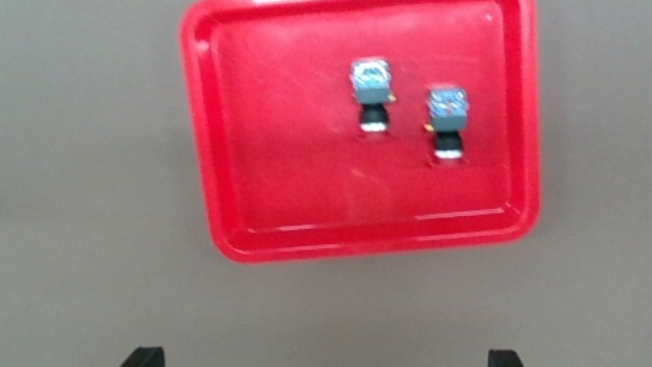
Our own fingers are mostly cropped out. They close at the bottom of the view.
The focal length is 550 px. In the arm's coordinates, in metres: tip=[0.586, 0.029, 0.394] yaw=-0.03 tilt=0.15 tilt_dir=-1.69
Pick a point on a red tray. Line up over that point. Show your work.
Red tray: at (299, 187)
Spot straight below the gripper: (357, 121)
Gap right in the picture ≈ -0.061 m
Gap up in the picture ≈ -0.068 m
Picture right, in the arm's axes = (cos(yaw), sin(yaw)) = (cos(-0.03), sin(-0.03)) = (1.000, -0.030)
Picture up, in the arm's axes = (-sin(yaw), cos(yaw)) = (0.030, 1.000)
Move = gap right · picture right + gap up · picture up = -0.061 · (1.000, -0.030) + (-0.068) · (0.030, 1.000) = (-0.063, -0.066) m
Goal = tip + move = (0.586, 0.029) + (-0.063, -0.066) = (0.523, -0.037) m
Distance to move = √((-0.063)² + (-0.066)²) = 0.091 m
Lined up before the move (within 0.02 m)? 0.091 ≥ 0.02, so no
